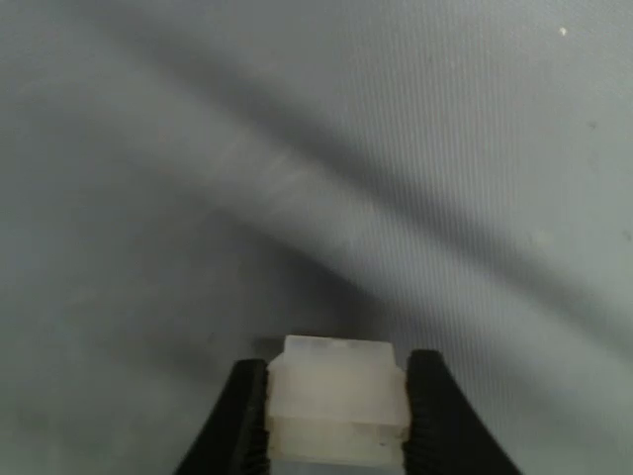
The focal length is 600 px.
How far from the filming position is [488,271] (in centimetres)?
12.3

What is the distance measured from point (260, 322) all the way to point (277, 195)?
3.0 centimetres

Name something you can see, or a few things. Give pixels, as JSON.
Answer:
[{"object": "white terminal", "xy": [336, 402]}]

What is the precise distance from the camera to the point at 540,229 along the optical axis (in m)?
0.119

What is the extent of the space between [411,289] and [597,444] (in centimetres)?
5.9

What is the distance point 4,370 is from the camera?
140mm

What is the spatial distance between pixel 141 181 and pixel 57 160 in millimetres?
17

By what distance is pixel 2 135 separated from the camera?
0.385 feet

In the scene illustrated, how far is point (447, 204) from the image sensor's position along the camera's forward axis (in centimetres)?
11.8

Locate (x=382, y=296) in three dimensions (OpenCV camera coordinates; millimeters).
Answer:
(14, 12, 127)

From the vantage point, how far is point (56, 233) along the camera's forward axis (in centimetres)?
12.5

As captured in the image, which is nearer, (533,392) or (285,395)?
(285,395)

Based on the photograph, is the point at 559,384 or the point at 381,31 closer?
the point at 381,31

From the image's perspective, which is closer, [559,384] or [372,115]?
[372,115]

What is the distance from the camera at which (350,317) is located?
12.9 centimetres

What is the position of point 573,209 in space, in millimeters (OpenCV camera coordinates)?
(49, -5, 117)

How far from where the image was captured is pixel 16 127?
0.382 feet

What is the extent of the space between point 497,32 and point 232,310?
0.248ft
